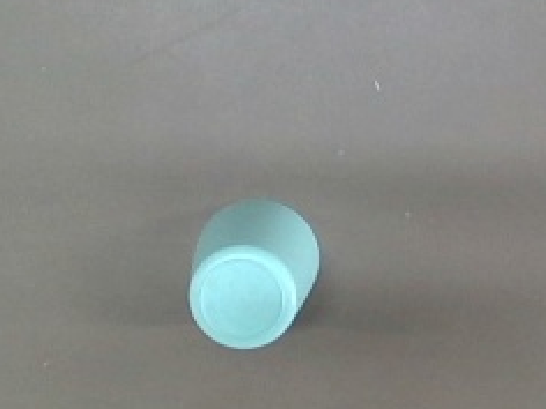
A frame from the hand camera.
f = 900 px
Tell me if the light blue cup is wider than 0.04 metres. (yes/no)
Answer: yes
